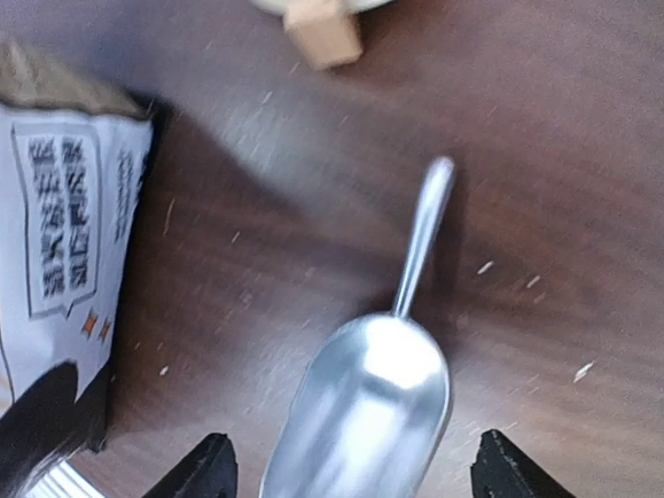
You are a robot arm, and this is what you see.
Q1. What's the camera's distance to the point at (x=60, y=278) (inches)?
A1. 5

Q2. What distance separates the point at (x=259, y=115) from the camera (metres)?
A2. 0.18

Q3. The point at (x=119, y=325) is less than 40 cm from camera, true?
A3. Yep

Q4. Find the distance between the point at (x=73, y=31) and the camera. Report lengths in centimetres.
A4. 23

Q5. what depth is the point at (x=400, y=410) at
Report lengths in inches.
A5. 6

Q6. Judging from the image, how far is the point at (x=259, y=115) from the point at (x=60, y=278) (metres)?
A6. 0.12

